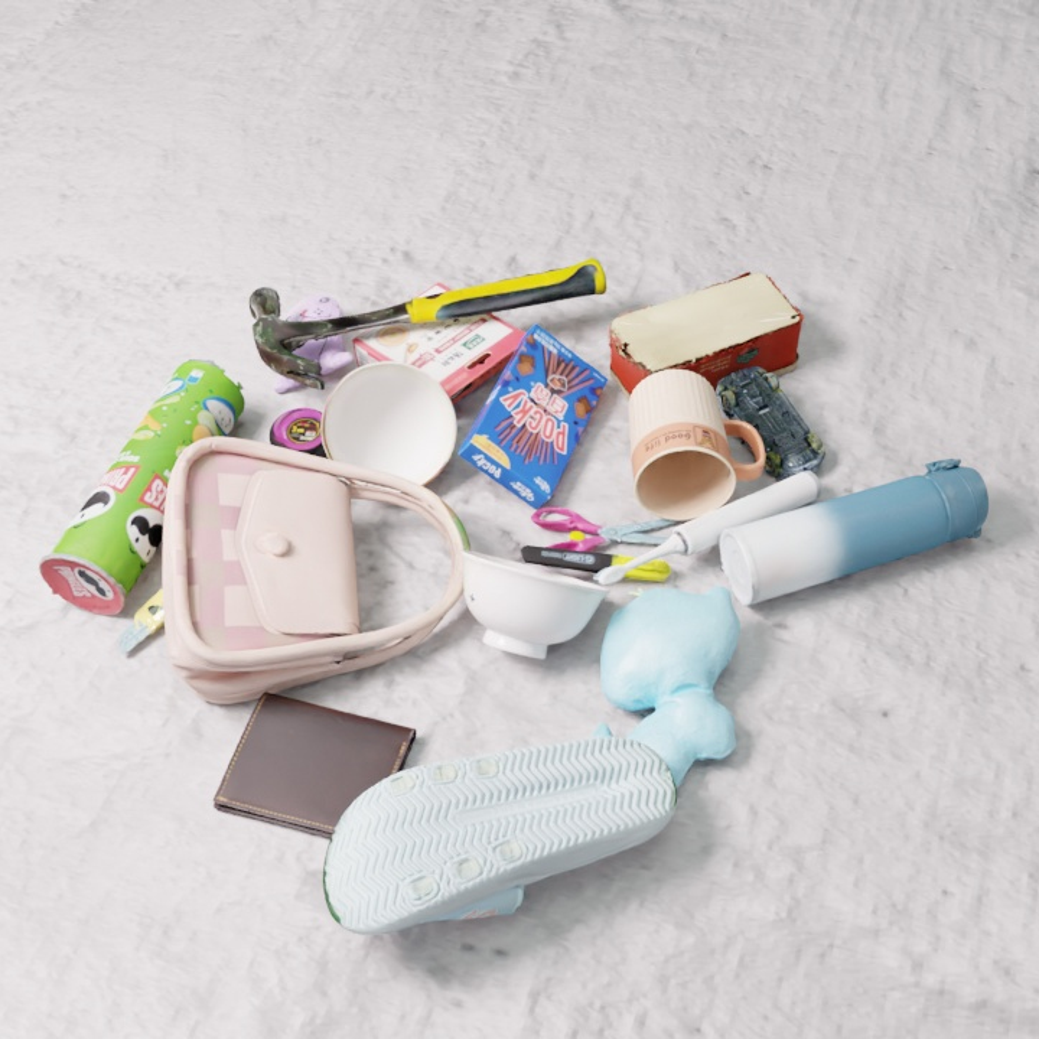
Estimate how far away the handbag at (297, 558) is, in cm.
103.2
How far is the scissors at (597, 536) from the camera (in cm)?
110.8
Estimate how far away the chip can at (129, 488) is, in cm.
110.9
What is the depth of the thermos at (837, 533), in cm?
106.9
